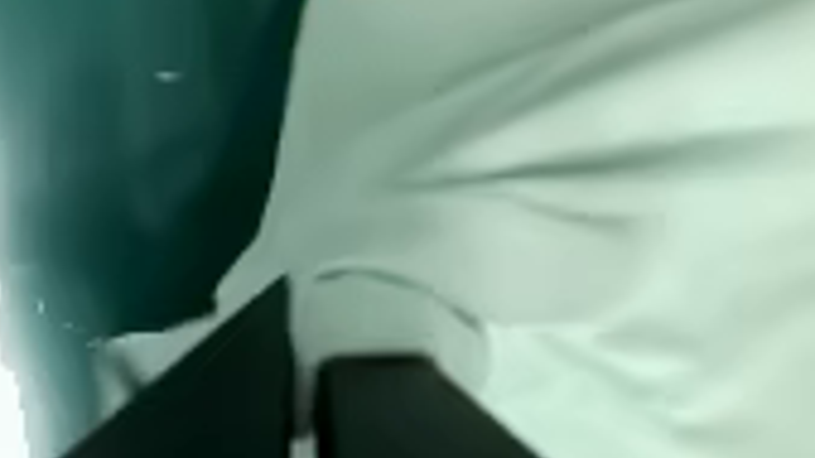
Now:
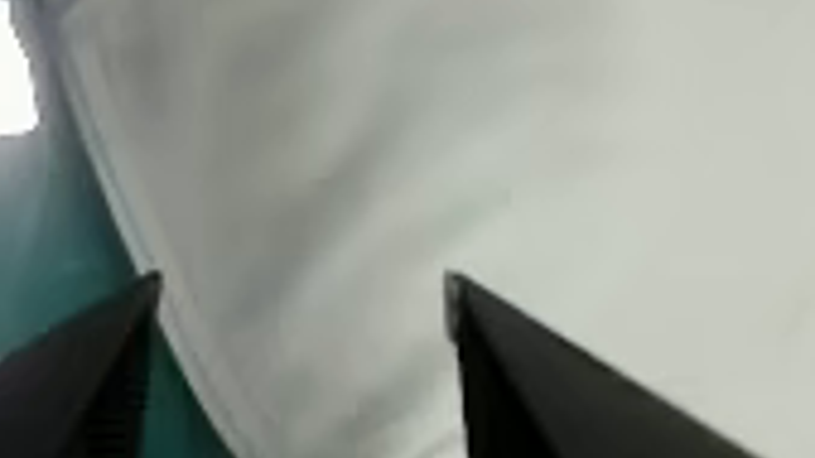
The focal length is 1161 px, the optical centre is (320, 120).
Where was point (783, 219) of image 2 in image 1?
out of view
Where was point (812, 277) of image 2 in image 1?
out of view
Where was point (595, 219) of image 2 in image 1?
out of view
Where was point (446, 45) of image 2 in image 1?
out of view
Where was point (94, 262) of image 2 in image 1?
out of view
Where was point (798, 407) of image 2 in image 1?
out of view
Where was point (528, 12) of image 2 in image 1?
out of view
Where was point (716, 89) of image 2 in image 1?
out of view
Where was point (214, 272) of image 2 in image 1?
out of view
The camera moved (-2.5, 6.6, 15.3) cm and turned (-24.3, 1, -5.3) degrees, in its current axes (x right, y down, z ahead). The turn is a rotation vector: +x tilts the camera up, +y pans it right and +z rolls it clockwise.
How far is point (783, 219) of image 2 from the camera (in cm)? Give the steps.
Same point in image 1: out of view, so can't triangulate
Estimated depth ≈ 30.8 cm
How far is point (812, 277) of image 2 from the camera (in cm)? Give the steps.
Same point in image 1: out of view, so can't triangulate
Estimated depth ≈ 31.7 cm
